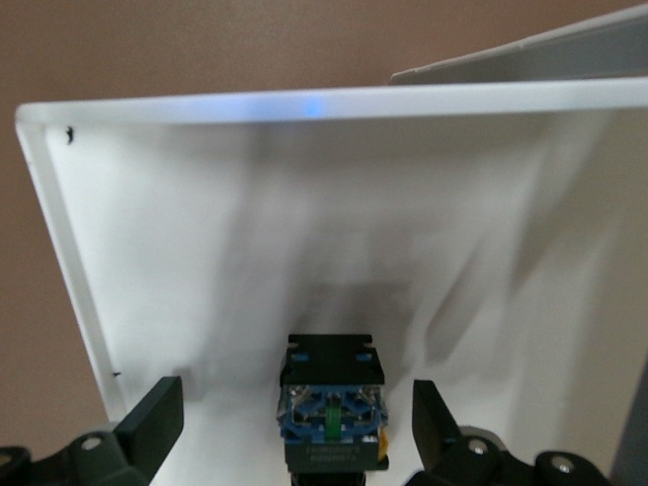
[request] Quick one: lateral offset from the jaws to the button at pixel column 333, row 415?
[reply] 1.3 cm right
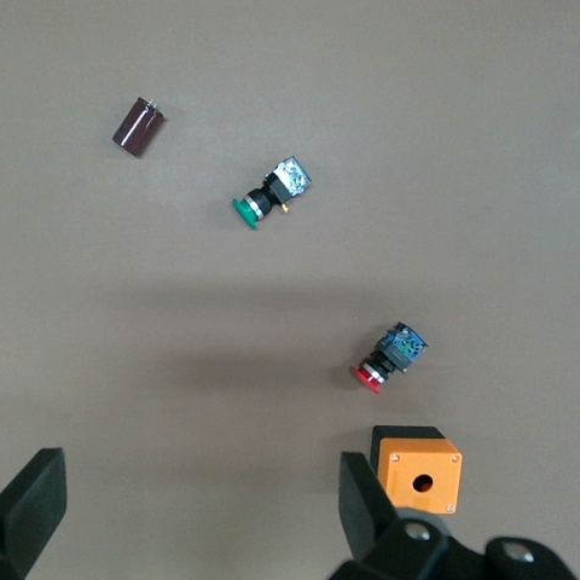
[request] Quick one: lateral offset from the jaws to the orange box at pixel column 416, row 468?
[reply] 20.2 cm right
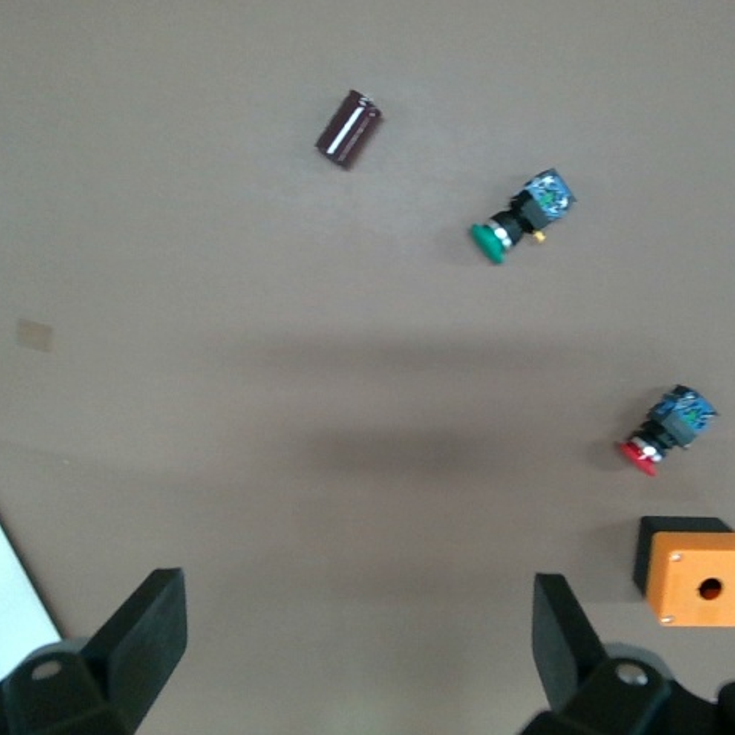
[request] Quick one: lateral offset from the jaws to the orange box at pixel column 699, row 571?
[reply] 25.9 cm right
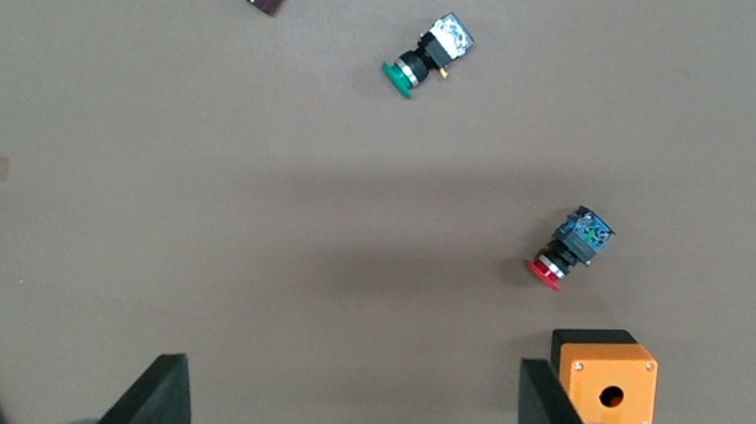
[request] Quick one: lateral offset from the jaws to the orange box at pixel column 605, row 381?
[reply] 20.0 cm right
